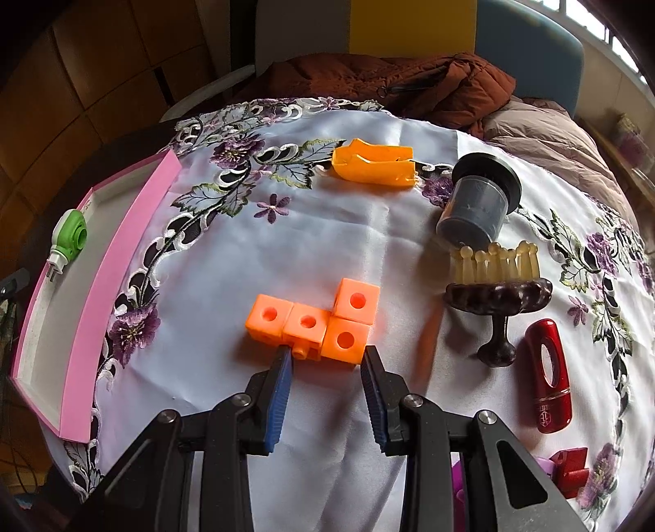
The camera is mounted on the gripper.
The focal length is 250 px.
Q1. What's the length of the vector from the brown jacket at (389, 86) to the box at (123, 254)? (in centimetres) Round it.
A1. 53 cm or so.

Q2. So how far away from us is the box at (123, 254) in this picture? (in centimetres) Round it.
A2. 16 cm, roughly.

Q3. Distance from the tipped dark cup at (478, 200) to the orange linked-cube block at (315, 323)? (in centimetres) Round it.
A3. 12 cm

